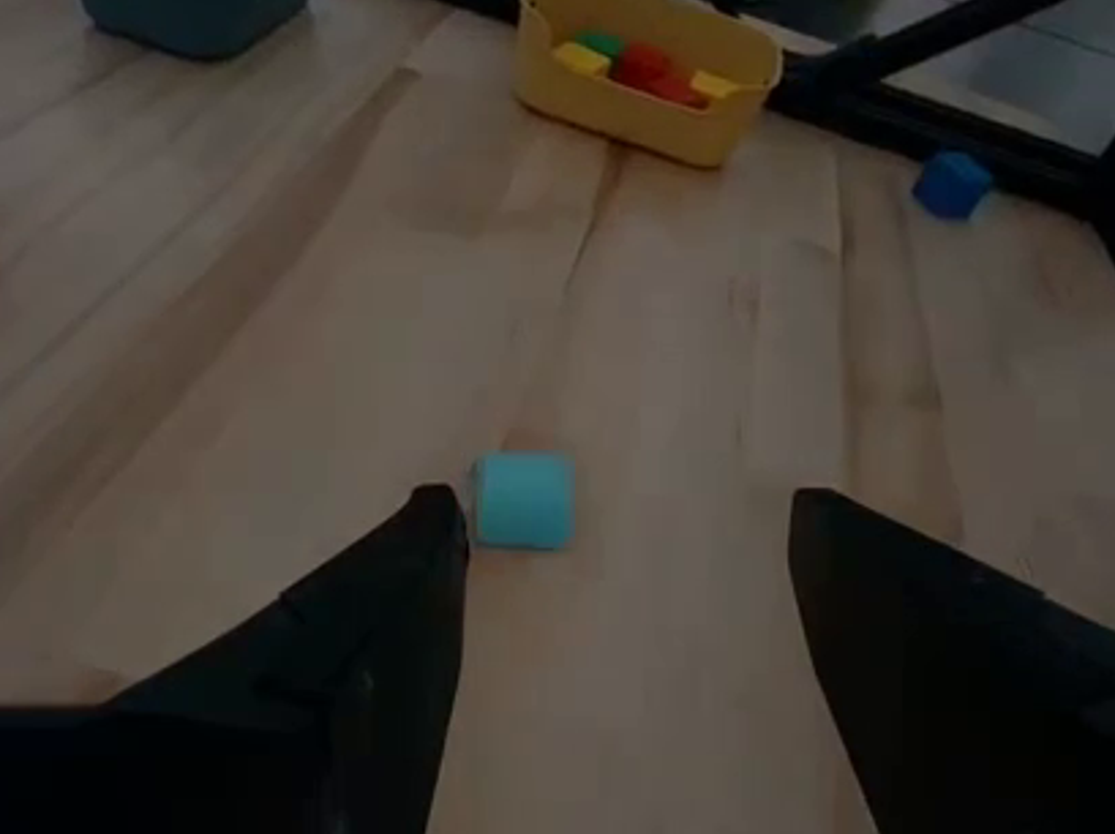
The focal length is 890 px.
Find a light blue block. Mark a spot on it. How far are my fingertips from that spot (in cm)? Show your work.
Where the fingertips would meet: pixel (642, 537), depth ~ 11.0 cm
Light blue block: pixel (524, 502), depth ~ 28.9 cm
Forward = object depth - fingertip depth = 28.9 - 11.0 = 17.9 cm
Right of the fingertips ~ -2.2 cm
Down from the fingertips ~ 2.0 cm
Straight-line distance = sqrt(forward**2 + right**2 + down**2) = sqrt(17.9**2 + (-2.2)**2 + 2.0**2) = 18.1 cm
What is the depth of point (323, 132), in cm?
45.1
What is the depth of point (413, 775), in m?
0.08
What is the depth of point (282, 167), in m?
0.42
